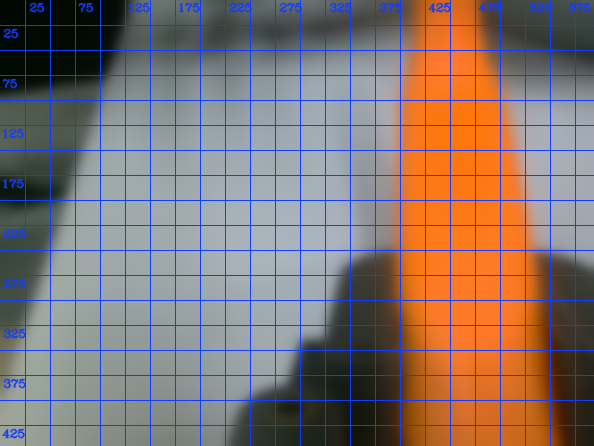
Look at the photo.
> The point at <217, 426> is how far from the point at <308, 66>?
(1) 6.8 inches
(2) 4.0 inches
(1) 6.8 inches
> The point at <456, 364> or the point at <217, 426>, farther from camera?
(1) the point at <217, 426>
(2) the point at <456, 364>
(1) the point at <217, 426>
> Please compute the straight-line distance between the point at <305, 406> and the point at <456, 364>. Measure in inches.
0.8 inches
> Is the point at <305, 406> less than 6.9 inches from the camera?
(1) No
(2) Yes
(2) Yes
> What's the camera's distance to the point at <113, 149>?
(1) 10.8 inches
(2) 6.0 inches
(1) 10.8 inches
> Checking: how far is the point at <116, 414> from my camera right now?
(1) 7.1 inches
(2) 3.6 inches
(1) 7.1 inches
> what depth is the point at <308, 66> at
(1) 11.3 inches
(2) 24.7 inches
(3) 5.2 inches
(1) 11.3 inches
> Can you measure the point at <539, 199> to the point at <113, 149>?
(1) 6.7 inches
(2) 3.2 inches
(1) 6.7 inches
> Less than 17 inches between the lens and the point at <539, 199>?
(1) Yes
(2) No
(1) Yes
